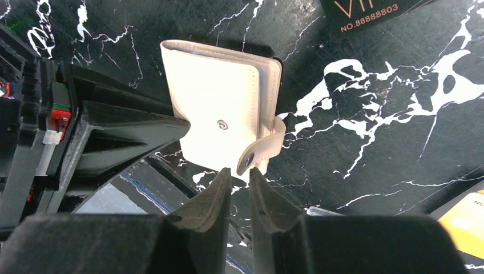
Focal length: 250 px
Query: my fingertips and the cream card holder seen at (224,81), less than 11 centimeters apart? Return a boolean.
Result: true
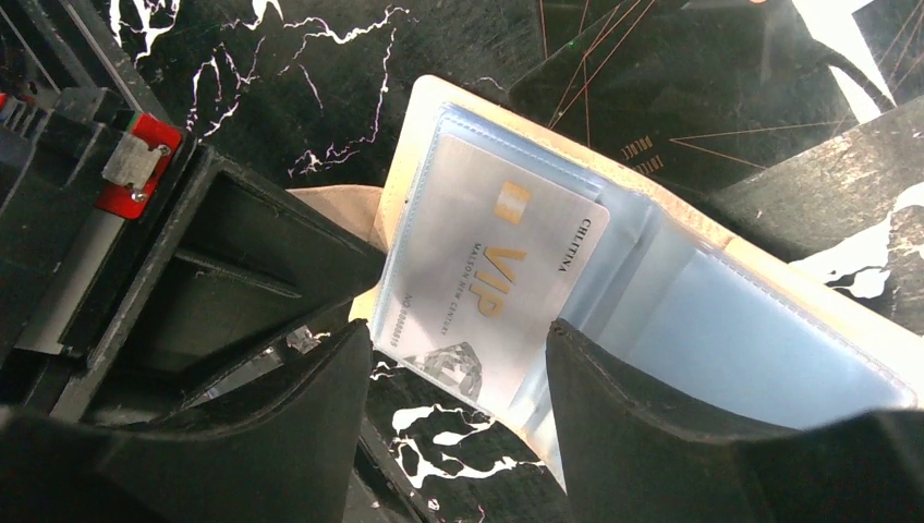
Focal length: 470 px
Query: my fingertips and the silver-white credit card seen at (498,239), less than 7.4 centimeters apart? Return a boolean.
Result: true
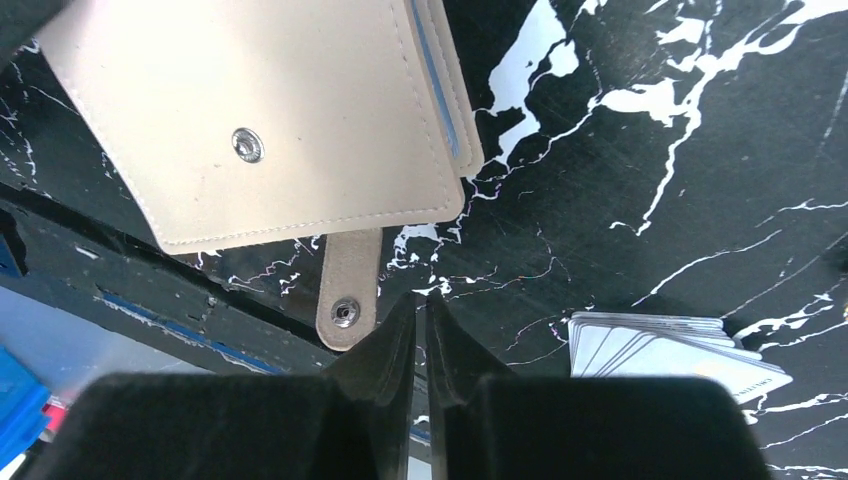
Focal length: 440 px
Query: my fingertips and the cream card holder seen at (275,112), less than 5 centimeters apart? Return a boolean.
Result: false
